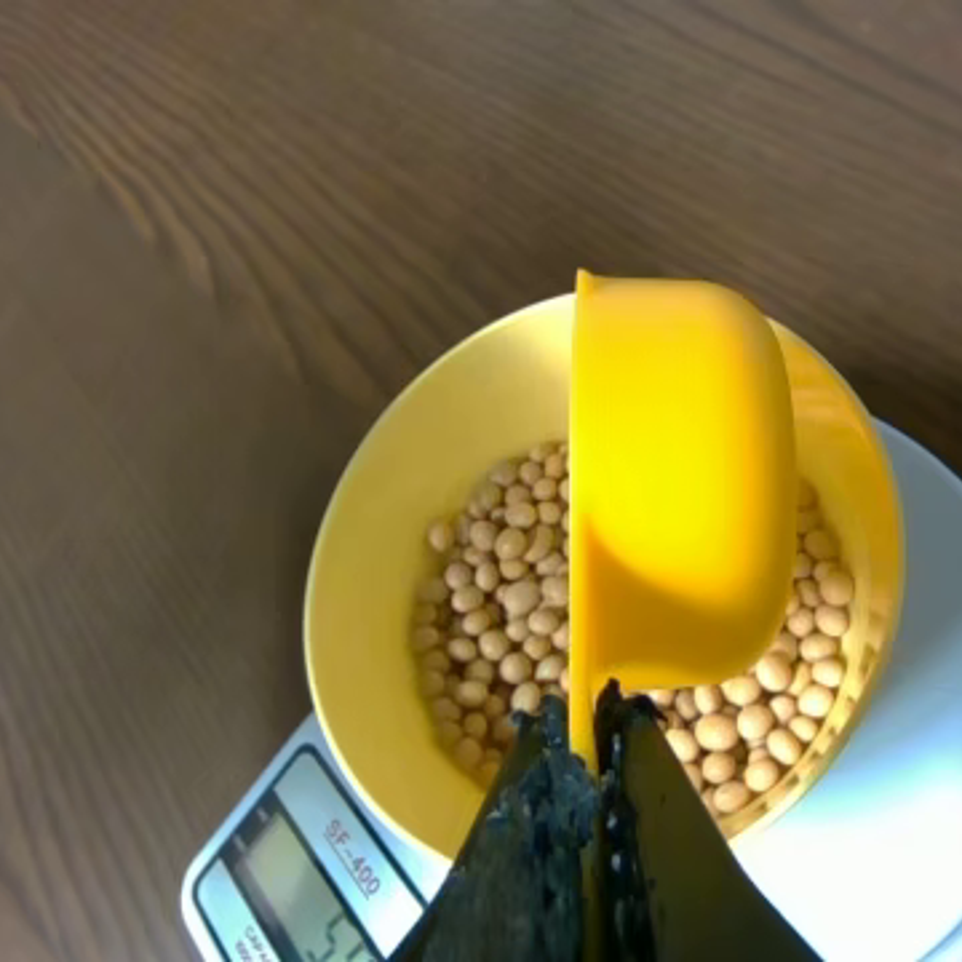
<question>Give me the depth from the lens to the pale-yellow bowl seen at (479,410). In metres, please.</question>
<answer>About 0.201 m from the camera.</answer>
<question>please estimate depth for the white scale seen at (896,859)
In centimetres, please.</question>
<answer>I'd say 16.3 cm.</answer>
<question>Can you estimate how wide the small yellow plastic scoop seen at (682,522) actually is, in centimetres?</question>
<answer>It measures about 3.0 cm.</answer>
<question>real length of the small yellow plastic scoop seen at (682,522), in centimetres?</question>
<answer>Roughly 5.7 cm at its longest.</answer>
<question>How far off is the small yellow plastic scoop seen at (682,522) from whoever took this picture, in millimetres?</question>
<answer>110 mm.</answer>
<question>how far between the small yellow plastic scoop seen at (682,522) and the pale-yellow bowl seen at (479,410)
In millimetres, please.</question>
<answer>Around 99 mm, point to point.</answer>
